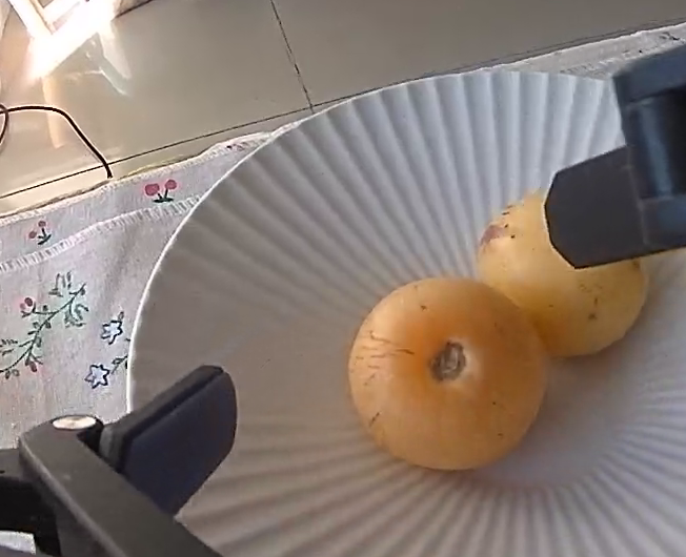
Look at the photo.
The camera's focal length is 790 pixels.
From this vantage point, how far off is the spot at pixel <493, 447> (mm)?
195
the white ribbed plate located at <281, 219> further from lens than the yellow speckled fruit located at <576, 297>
yes
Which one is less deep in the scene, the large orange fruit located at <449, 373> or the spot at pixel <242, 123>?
large orange fruit located at <449, 373>
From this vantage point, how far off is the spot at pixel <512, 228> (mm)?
218
